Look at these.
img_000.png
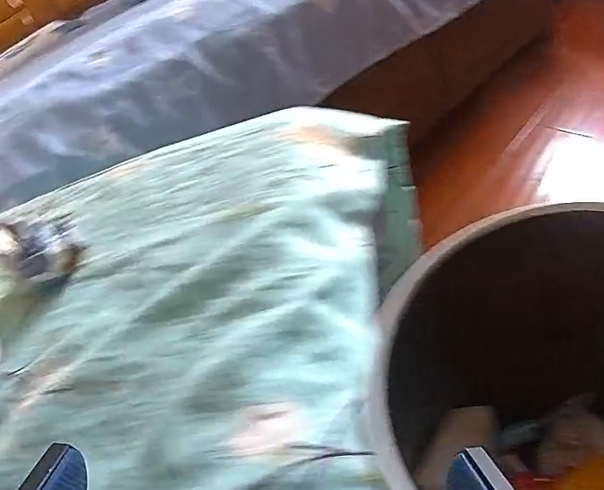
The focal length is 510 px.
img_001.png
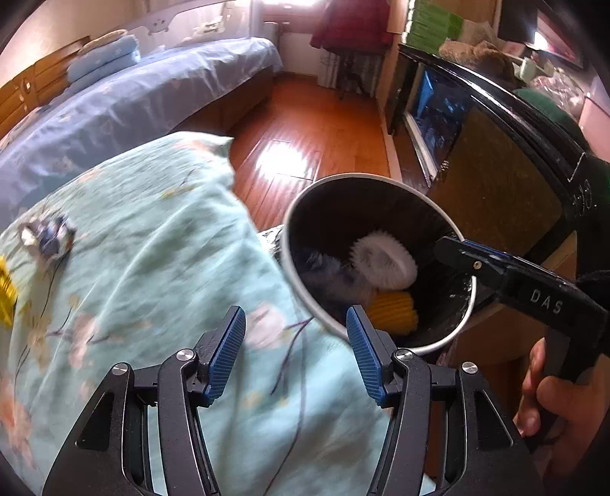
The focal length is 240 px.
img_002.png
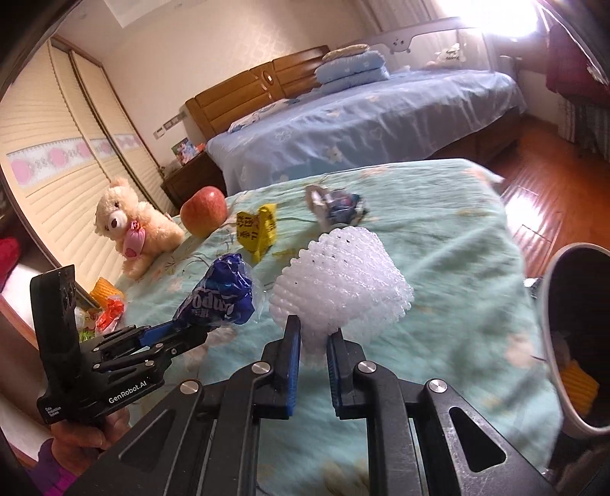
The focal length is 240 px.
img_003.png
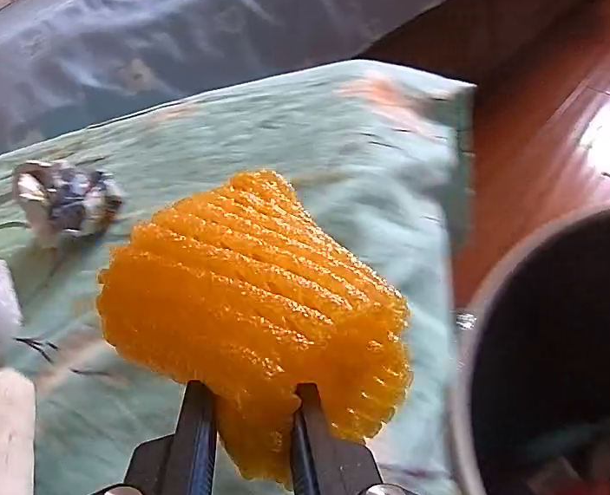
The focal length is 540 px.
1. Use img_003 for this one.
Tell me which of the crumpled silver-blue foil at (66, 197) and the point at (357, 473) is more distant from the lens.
The crumpled silver-blue foil at (66, 197).
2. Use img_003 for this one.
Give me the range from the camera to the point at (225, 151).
31.4 centimetres.
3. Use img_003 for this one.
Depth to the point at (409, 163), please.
27.7 centimetres.
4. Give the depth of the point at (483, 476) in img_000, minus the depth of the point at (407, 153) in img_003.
-18.9 centimetres.
